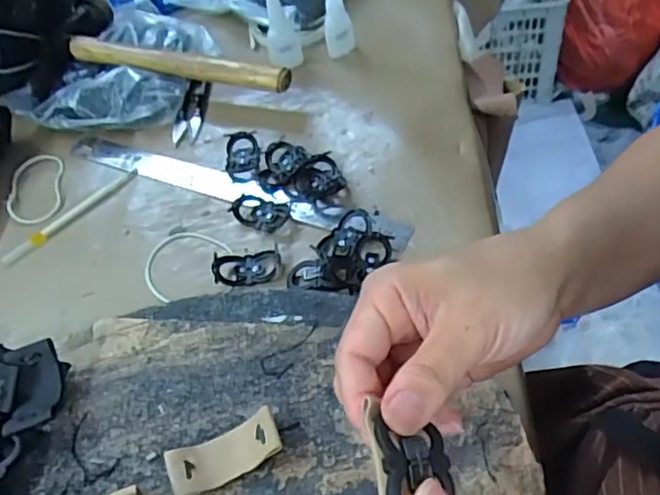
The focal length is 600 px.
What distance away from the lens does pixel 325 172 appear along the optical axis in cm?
49.4

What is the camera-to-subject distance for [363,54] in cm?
59.2

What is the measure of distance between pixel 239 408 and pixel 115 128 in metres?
0.294

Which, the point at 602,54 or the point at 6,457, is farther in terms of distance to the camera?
the point at 602,54

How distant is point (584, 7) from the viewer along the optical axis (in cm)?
125.1

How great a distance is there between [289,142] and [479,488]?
320 mm

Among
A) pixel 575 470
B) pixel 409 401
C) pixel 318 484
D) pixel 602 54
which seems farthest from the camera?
pixel 602 54

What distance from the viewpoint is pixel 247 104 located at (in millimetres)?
566

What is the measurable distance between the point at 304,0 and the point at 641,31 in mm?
991

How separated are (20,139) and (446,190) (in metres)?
0.361

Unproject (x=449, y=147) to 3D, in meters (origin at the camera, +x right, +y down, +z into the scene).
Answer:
(0.101, -0.084, 0.495)

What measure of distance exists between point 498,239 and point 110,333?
267 mm

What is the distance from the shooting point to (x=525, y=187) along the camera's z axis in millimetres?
1230

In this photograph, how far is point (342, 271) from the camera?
42.9 centimetres

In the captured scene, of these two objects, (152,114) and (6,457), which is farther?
(152,114)

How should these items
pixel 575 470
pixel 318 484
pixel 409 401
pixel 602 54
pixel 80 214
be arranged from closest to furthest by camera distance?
pixel 409 401 < pixel 318 484 < pixel 575 470 < pixel 80 214 < pixel 602 54

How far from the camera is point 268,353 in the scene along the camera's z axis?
0.381 meters

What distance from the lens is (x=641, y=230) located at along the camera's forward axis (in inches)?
11.40

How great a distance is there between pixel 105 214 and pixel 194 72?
0.145m

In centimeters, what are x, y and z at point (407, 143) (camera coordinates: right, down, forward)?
(6.6, -8.7, 50.3)

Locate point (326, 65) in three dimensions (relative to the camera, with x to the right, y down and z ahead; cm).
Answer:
(0.0, -17.4, 59.2)

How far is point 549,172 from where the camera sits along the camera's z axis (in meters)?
1.293

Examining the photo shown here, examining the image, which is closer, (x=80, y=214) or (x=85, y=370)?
(x=85, y=370)
